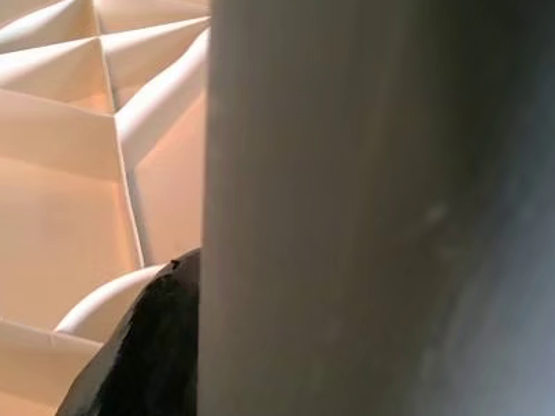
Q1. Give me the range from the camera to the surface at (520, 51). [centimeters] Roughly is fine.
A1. 4cm

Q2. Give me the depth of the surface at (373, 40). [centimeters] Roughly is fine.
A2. 4cm

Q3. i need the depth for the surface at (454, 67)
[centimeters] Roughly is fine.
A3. 4cm

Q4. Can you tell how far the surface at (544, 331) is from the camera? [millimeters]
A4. 51mm

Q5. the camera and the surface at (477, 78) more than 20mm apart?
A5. yep

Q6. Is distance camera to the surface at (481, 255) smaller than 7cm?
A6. yep

